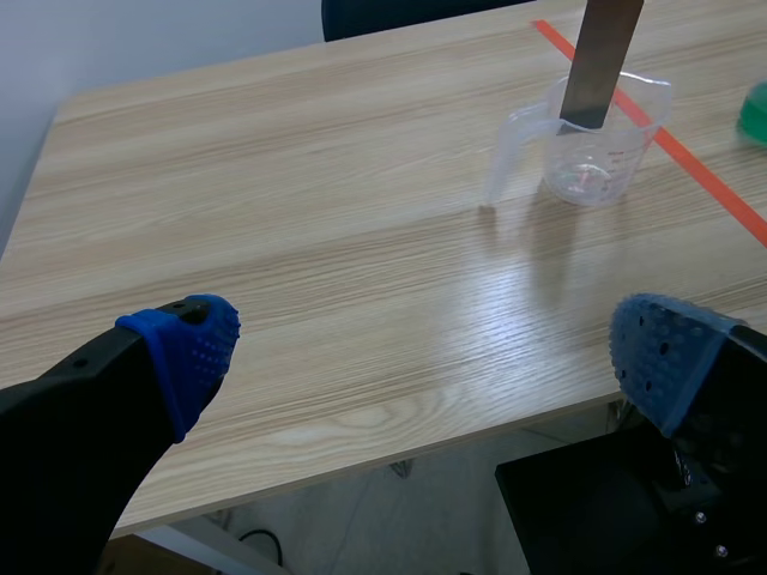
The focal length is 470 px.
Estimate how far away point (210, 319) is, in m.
0.099
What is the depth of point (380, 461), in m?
0.303
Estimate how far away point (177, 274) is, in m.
0.411
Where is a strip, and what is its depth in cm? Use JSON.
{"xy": [598, 54], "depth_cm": 34.8}
